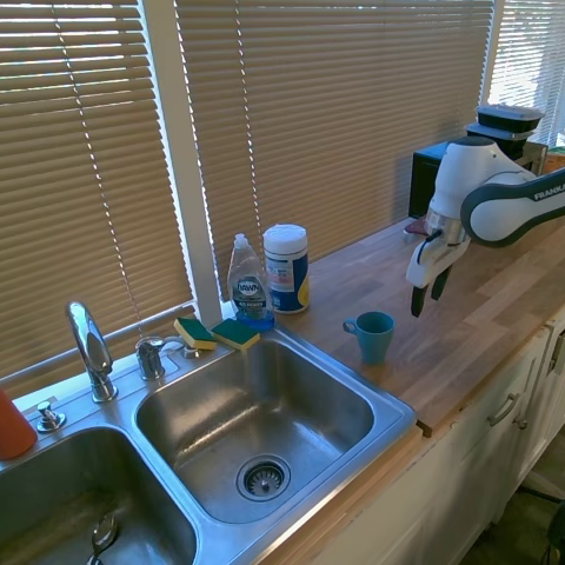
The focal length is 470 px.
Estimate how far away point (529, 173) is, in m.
0.773
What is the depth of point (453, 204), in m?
0.816
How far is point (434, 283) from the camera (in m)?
0.996
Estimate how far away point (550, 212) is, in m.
0.671
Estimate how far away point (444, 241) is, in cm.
85.6
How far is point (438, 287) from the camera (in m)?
0.995
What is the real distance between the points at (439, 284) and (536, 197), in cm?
34.8
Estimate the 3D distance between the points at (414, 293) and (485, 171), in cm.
26.3
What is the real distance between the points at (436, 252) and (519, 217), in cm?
17.7
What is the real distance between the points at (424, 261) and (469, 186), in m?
0.146
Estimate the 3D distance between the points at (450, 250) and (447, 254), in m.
0.013
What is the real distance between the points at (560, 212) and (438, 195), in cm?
21.8
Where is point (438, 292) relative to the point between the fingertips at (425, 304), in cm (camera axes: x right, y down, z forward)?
3.1, -2.4, 1.7
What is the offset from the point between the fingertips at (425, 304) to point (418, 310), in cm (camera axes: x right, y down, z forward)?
-2.4, 1.0, -4.5
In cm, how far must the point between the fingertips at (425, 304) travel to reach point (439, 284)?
5.2
